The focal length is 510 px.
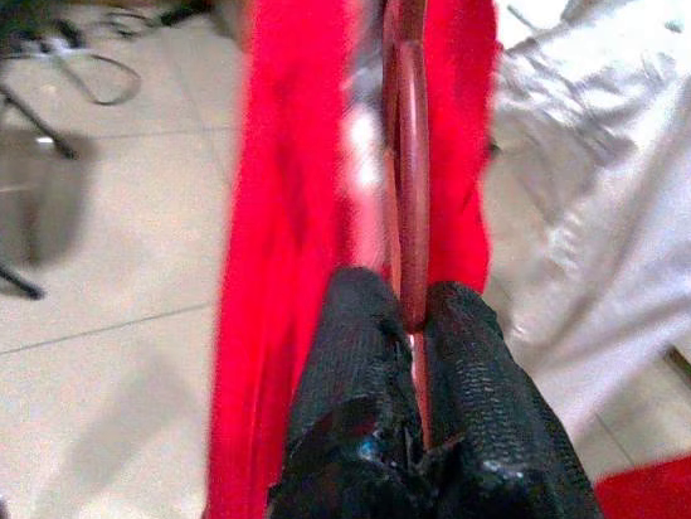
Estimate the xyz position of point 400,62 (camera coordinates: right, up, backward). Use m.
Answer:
(0.010, 0.037, -0.095)

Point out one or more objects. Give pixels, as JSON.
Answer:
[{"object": "thin red hanger", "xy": [405, 148]}]

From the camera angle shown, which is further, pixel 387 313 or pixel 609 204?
pixel 609 204

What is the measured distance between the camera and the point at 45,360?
2.793 feet

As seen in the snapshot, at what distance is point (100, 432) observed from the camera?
2.645ft

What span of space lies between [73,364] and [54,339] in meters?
0.060

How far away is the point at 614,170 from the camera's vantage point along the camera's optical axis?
1.705 feet

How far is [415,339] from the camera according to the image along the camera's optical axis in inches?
3.37

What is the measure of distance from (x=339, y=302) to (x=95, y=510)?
831mm

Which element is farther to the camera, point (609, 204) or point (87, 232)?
point (87, 232)

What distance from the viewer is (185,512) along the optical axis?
2.519ft

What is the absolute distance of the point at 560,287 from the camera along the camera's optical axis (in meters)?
0.627

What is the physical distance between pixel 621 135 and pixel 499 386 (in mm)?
520

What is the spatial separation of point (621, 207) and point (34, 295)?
3.055 ft

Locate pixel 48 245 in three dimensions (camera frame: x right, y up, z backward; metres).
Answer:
(-0.562, 0.028, -0.977)

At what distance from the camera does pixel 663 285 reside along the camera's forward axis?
1.649 ft

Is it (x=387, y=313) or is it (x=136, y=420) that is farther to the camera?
(x=136, y=420)

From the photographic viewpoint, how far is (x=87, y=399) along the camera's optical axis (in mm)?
830
